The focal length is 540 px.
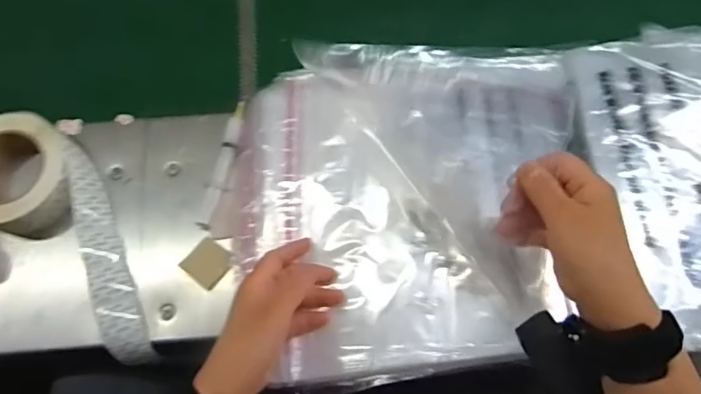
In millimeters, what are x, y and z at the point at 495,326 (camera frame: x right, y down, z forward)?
(121, 108, 453)

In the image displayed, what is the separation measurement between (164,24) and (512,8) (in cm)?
51.0

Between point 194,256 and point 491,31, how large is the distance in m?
0.561

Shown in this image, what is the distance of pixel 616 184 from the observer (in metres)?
0.478

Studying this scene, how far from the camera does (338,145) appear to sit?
51.6 centimetres

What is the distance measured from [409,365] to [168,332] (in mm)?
230

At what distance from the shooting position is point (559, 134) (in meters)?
0.504

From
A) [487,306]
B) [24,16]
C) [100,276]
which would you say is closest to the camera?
[487,306]

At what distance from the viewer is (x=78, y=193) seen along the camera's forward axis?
20.60 inches

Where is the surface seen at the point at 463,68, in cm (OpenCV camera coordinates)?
(11.2, -12.8, 53.8)

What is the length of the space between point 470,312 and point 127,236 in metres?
0.344

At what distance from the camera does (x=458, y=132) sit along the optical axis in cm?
52.0

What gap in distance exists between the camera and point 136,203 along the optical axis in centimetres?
55.2

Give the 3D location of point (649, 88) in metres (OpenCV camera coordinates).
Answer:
(0.275, -0.100, 0.504)

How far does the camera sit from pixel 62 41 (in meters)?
0.761

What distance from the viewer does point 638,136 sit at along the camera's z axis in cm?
48.1

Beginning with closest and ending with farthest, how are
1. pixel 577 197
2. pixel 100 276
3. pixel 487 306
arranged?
pixel 577 197
pixel 487 306
pixel 100 276

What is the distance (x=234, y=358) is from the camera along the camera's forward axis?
15.08 inches

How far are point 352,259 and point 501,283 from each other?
0.129 meters

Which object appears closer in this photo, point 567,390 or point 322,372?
point 567,390

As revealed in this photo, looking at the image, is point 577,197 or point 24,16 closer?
point 577,197

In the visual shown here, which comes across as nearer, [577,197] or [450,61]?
[577,197]

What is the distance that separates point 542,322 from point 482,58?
0.284 m
